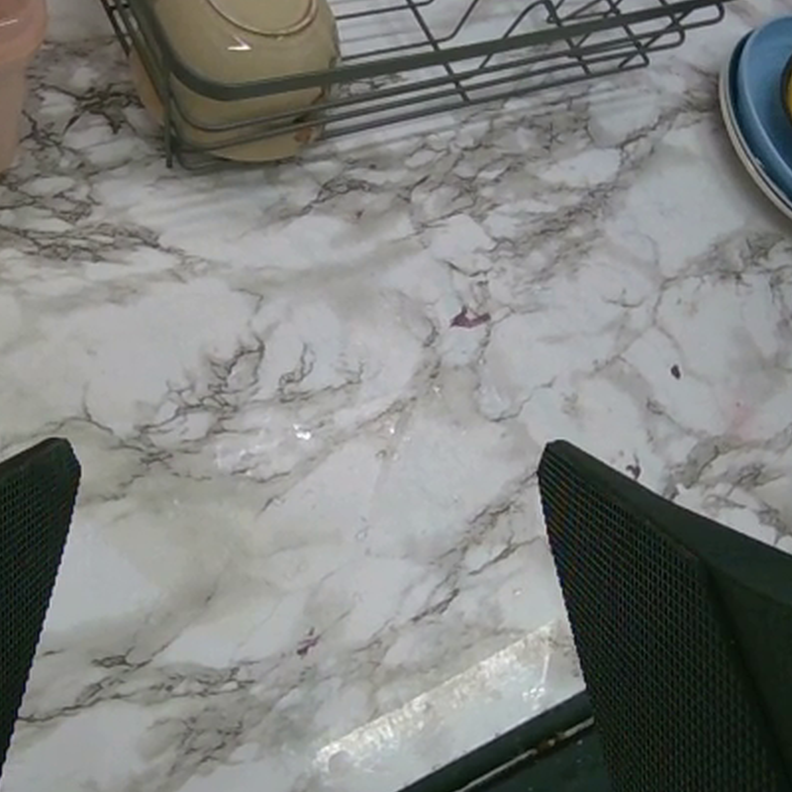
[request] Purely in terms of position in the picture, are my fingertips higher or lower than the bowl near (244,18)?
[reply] lower
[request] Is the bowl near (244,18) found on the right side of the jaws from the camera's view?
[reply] no
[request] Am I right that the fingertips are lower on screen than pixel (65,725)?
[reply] no
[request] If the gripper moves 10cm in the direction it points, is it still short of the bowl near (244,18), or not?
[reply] yes
